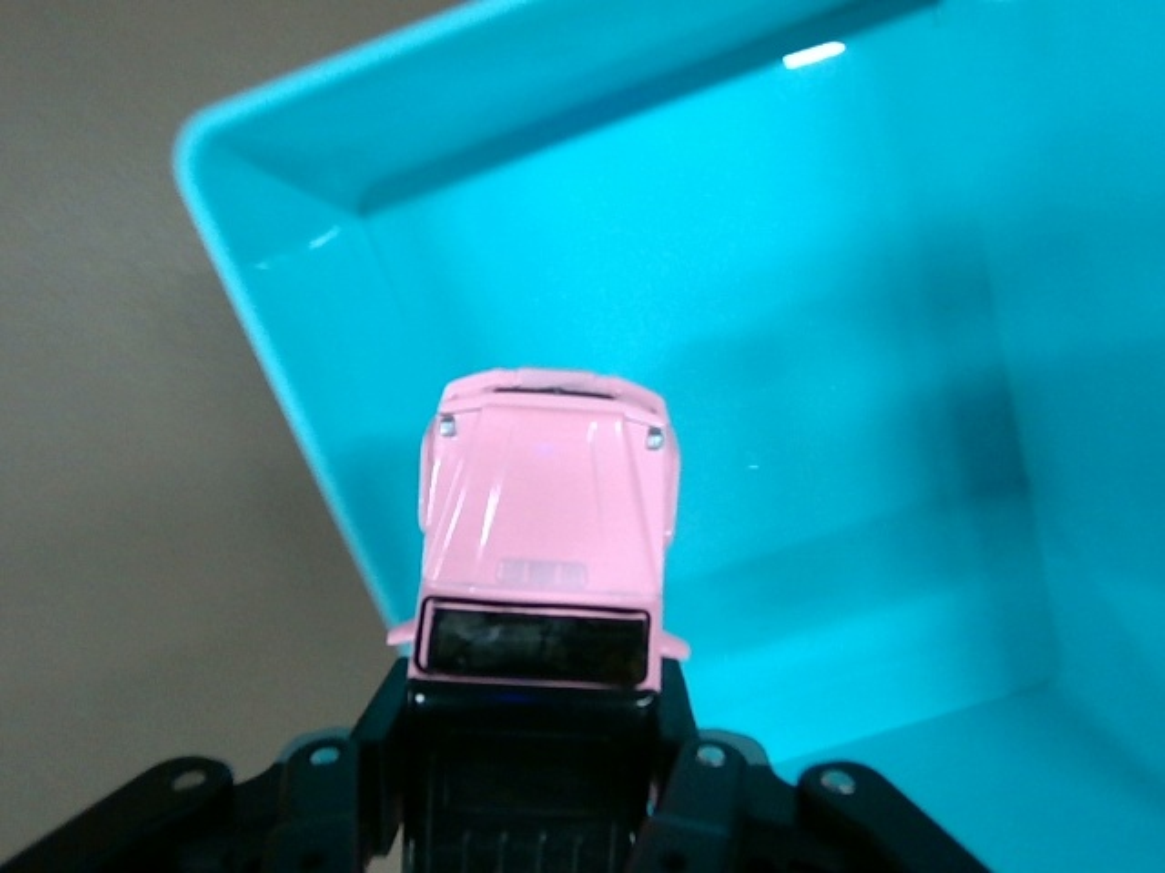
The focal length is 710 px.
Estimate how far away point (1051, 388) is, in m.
0.262
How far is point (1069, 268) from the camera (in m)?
0.230
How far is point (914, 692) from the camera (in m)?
0.321
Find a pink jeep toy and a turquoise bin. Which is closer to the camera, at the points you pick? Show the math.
Pink jeep toy: at (548, 464), depth ≈ 13.0 cm
Turquoise bin: at (876, 262), depth ≈ 27.0 cm
Compare the depths: 13.0 < 27.0
Closer: pink jeep toy
